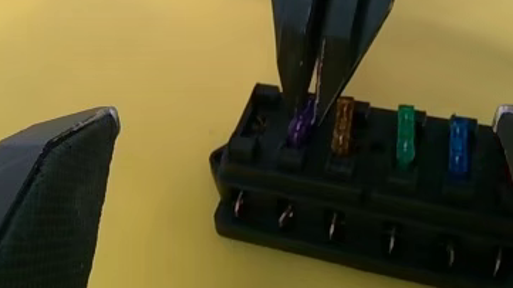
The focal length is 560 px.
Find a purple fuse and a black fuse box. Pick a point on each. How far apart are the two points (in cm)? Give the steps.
Purple fuse: at (300, 126), depth ≈ 17.5 cm
Black fuse box: at (422, 223), depth ≈ 16.0 cm
Offset across the image ≈ 4.3 cm
Depth offset = 17.5 - 16.0 = 1.5 cm
Distance = sqrt(offset across the image^2 + depth offset^2) = sqrt(4.3^2 + 1.5^2) = 4.6 cm
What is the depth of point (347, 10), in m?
0.156
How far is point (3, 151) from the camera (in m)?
0.076
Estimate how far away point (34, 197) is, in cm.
6.8
